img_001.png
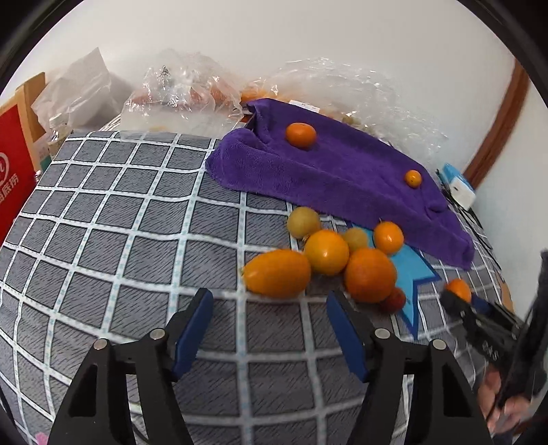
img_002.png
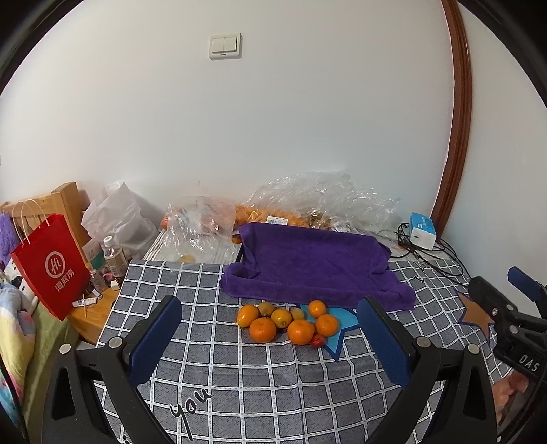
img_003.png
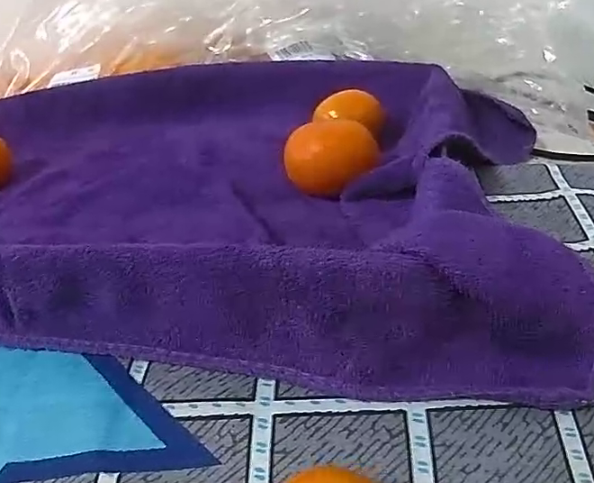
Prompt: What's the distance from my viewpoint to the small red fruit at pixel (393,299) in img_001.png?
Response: 13.5 cm

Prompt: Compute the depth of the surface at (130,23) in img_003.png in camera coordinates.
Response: 41.3 cm

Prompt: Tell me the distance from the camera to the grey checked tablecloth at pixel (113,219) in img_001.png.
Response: 13.2 cm

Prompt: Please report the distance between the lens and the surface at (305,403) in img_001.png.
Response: 9.0 cm

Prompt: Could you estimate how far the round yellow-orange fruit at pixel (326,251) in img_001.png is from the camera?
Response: 13.7 cm

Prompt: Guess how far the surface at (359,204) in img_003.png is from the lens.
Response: 22.5 cm

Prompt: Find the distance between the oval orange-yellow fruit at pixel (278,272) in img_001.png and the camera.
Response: 12.0 cm

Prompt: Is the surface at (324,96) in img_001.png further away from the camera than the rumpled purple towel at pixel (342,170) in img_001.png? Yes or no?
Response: Yes

